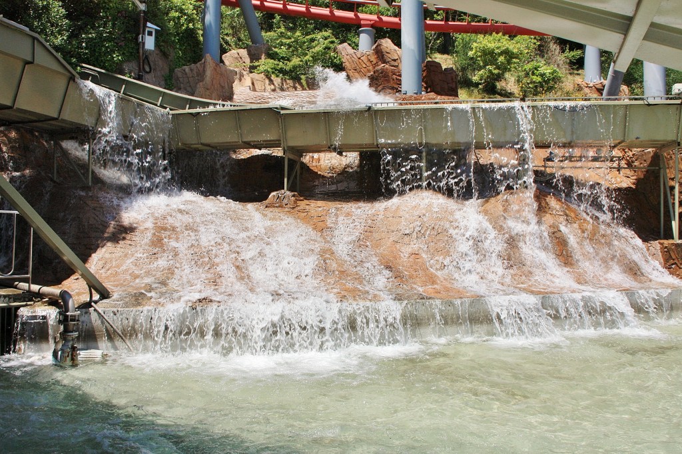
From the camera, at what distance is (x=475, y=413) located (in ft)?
21.9

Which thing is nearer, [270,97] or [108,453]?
[108,453]

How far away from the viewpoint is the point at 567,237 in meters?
14.7

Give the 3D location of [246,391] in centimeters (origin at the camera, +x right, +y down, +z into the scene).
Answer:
(-115, 202, 748)

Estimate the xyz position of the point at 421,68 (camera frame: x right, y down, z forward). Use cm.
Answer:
(334, -653, 2519)

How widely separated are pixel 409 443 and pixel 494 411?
134 centimetres

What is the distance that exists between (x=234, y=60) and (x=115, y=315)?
23.7 metres

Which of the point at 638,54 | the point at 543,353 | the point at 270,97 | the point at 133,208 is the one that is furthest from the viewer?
the point at 270,97

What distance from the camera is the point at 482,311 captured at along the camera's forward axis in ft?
34.6

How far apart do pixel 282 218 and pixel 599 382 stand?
9.35 m

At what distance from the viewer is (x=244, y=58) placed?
3105 cm

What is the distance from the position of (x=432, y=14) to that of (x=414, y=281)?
29773 mm

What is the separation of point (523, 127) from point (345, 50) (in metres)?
16.1

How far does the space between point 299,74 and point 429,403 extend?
25813mm

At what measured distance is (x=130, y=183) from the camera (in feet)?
54.9

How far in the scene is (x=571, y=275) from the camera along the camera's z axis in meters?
13.6

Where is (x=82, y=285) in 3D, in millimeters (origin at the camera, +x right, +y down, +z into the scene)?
(-4812, 1087, 11375)

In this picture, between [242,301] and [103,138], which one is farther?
[103,138]

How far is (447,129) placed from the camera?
1656 centimetres

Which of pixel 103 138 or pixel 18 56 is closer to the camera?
pixel 18 56

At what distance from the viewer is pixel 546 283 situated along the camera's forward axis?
12.9m

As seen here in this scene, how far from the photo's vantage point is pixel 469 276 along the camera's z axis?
1337 centimetres

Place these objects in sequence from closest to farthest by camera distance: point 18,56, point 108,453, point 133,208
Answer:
point 108,453 → point 18,56 → point 133,208
